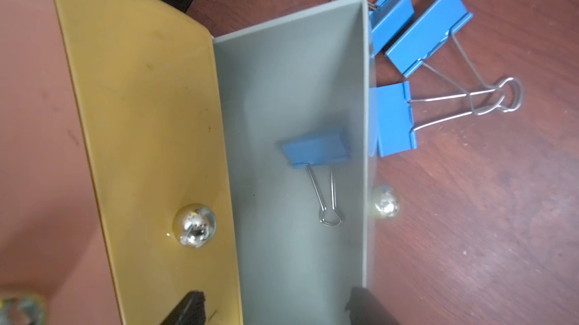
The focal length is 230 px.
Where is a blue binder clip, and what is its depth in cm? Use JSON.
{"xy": [446, 15], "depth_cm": 16.2}
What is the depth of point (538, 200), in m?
0.17
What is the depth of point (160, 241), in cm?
11.7
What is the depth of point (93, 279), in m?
0.09
